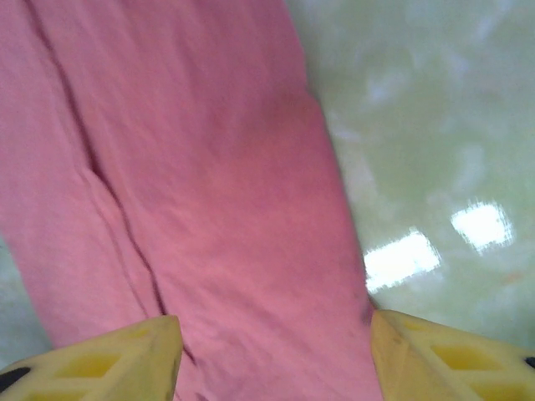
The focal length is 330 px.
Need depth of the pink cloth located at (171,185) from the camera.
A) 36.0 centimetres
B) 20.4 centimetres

B

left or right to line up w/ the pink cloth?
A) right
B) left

B

